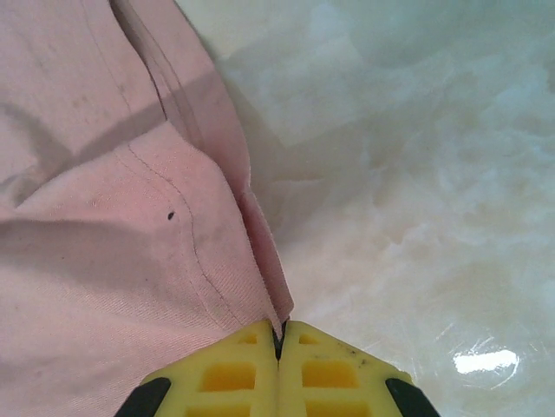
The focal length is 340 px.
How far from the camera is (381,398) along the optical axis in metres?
0.057

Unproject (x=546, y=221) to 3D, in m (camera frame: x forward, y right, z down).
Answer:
(0.130, 0.103, 0.004)

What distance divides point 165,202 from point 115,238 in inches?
1.38

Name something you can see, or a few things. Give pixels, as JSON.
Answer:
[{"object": "hem", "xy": [260, 261]}]

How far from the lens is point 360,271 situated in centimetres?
15.3

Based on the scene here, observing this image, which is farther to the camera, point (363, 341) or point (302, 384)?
point (363, 341)

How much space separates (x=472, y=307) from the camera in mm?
140

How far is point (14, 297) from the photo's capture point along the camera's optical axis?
17.4 cm

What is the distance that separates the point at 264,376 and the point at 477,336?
116mm

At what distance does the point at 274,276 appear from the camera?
0.127 meters

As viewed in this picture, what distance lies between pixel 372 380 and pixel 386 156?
4.04 inches

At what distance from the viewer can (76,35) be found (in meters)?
0.180

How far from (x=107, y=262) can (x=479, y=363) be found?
17.4 centimetres

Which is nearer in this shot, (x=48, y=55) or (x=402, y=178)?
(x=402, y=178)

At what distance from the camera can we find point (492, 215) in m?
0.135

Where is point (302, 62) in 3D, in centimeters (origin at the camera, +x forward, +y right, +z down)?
(15.2, 1.1, -6.6)

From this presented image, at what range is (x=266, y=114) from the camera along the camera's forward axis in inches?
6.25
